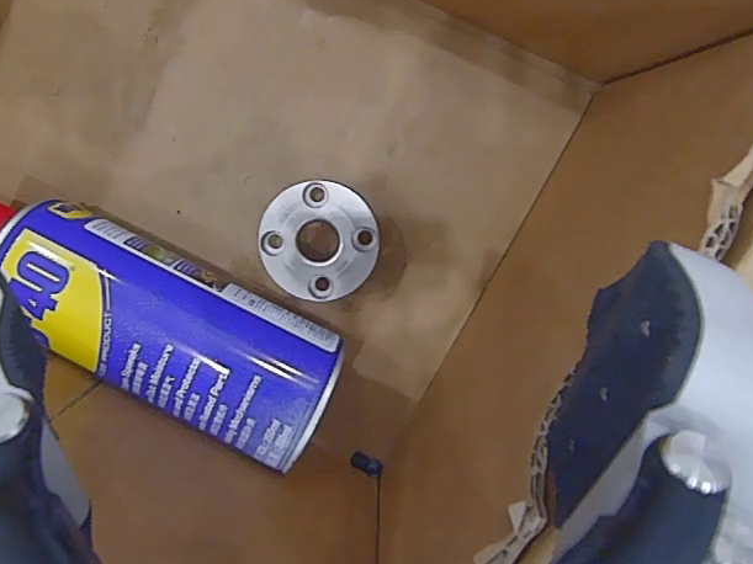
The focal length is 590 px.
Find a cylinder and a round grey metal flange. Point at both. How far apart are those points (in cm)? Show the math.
Cylinder: pixel (173, 334), depth ≈ 23.9 cm
Round grey metal flange: pixel (316, 230), depth ≈ 27.0 cm
Offset across the image ≈ 7.1 cm
Depth offset = 27.0 − 23.9 = 3.1 cm
Straight-line distance = √(offset across the image² + depth offset²) = √(7.1² + 3.1²) = 7.7 cm
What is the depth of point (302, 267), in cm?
26.6
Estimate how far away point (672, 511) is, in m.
0.068
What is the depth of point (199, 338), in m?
0.239
